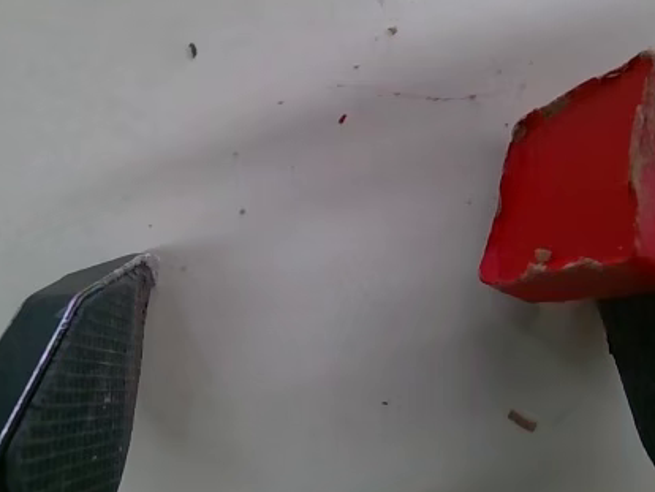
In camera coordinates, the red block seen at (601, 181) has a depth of 7.9 centimetres.
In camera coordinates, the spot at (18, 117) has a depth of 11.1 centimetres.
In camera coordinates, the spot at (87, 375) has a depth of 7.3 centimetres.
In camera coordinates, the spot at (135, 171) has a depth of 10.8 centimetres.
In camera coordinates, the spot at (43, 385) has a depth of 6.4 centimetres.
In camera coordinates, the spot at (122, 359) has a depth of 8.4 centimetres.
